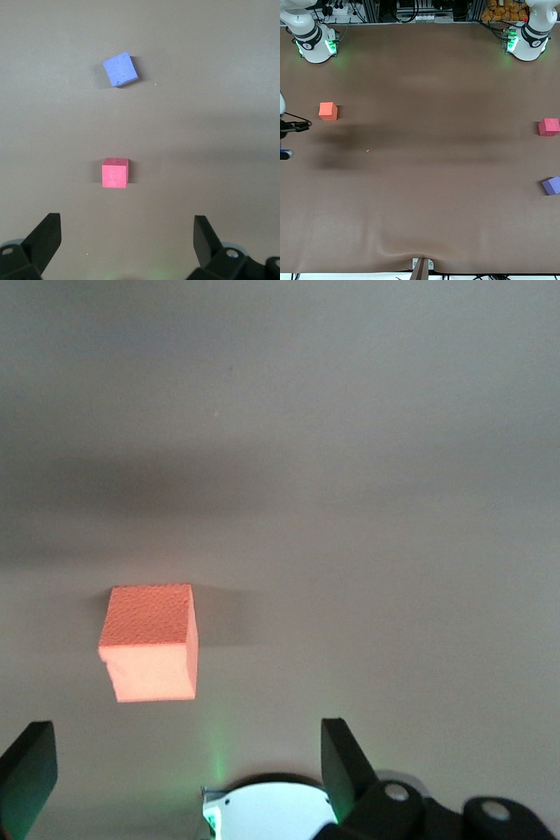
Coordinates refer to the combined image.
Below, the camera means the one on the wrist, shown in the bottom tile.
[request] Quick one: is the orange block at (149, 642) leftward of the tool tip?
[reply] Yes.
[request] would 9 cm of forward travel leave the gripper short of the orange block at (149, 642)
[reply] Yes.
